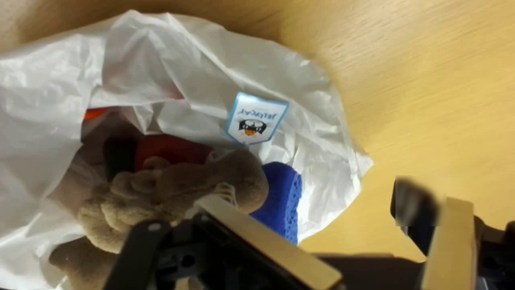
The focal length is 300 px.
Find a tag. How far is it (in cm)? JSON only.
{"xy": [257, 119], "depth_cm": 19.4}
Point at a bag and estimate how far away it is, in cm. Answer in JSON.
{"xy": [40, 100], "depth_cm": 15.5}
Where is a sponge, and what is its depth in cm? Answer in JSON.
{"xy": [278, 193], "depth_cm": 20.5}
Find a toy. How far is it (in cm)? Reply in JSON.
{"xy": [181, 187], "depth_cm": 18.6}
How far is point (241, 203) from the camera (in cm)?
18.3
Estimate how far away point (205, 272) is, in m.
0.114
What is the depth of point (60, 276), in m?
0.223
